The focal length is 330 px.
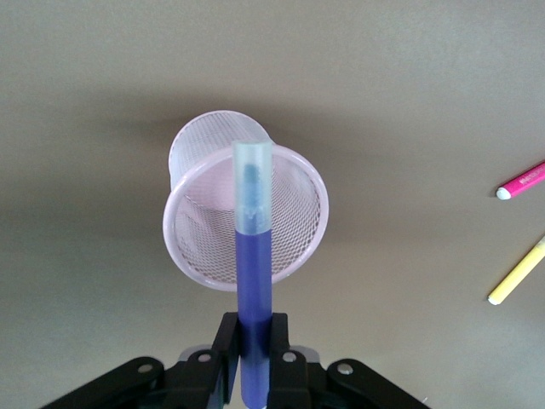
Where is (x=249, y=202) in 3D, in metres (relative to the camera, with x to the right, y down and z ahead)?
(-0.010, -0.002, 0.131)

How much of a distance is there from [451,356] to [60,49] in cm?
60.9

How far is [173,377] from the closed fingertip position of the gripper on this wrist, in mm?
57

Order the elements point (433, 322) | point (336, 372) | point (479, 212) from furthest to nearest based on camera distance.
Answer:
point (433, 322), point (479, 212), point (336, 372)

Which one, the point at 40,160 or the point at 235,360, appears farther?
the point at 40,160

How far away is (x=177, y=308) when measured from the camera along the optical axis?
12.08 inches

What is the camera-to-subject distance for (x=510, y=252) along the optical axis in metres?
0.431

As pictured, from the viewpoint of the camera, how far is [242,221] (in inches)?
5.31

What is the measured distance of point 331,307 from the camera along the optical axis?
1.221 feet

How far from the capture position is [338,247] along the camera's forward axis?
1.092 ft

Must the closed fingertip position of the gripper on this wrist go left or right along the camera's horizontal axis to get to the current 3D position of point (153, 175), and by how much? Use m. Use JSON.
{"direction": "left", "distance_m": 0.080}

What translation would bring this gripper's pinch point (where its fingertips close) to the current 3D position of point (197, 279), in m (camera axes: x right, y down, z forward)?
(-0.032, -0.023, 0.016)

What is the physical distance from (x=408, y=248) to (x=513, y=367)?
1.476 ft

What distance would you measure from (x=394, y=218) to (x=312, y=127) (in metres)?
0.140

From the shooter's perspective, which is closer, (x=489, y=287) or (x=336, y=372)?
(x=336, y=372)

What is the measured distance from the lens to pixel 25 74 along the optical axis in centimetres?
19.4

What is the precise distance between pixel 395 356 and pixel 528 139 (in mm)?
320

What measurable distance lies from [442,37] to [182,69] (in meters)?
0.206

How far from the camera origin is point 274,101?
0.807ft

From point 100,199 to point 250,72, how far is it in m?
0.142

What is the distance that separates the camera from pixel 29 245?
0.240 m

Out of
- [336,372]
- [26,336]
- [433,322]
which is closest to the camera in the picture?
[336,372]

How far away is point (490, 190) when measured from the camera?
36.3 centimetres

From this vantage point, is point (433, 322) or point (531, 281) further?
point (531, 281)

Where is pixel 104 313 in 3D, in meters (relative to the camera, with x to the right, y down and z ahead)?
(-0.149, 0.092, 0.285)

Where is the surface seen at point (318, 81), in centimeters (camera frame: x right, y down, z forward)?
(3.2, -9.6, 24.9)

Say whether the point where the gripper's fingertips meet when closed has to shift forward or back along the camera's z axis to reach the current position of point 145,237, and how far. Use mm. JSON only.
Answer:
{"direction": "forward", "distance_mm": 100}
